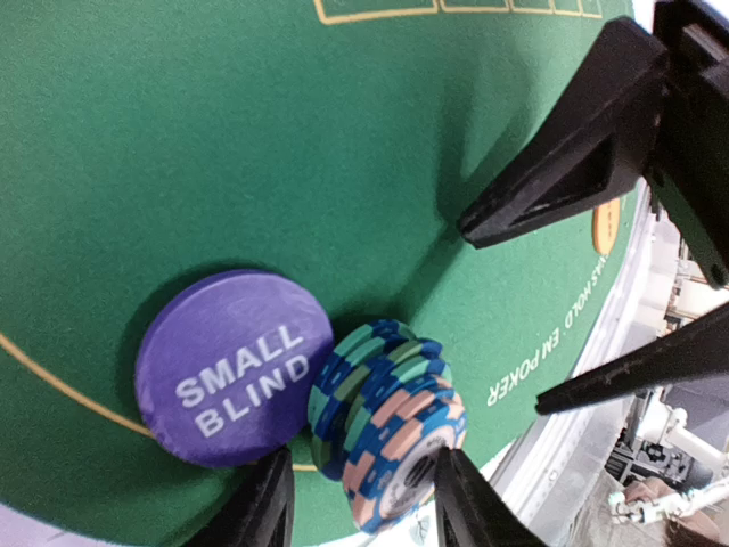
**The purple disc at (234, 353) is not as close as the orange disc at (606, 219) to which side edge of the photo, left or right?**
Right

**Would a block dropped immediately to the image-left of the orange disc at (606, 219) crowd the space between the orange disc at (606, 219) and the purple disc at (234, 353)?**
Yes

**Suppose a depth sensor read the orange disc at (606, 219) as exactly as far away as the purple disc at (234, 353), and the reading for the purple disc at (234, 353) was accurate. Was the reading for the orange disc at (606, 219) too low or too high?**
Too low

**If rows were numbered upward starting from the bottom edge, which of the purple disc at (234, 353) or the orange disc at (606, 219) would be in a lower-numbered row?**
The purple disc

